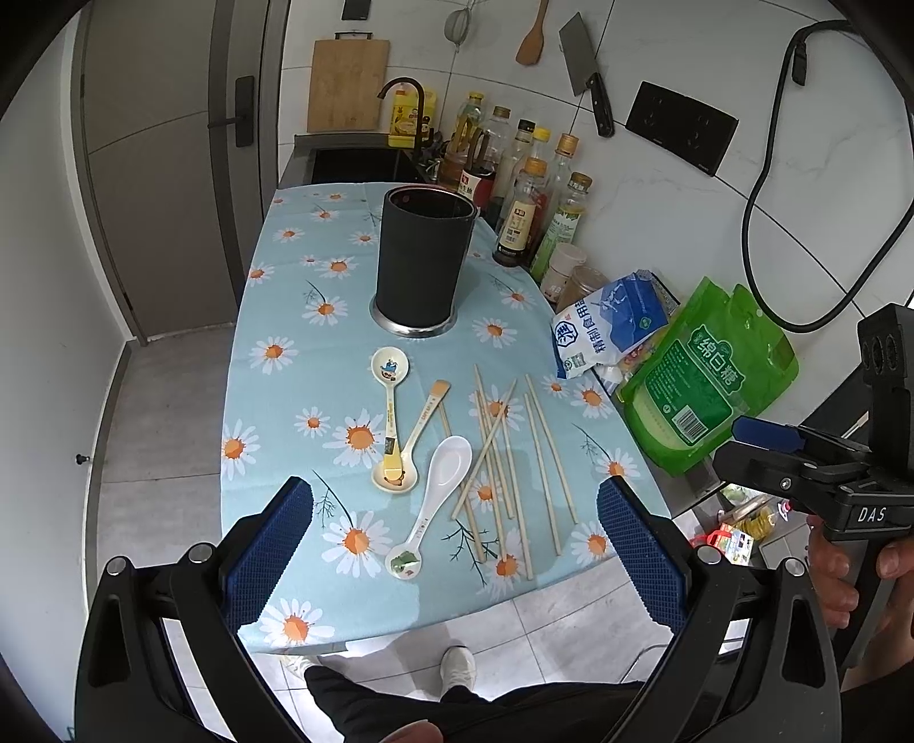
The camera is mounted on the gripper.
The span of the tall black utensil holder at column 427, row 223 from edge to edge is 0.096 m.
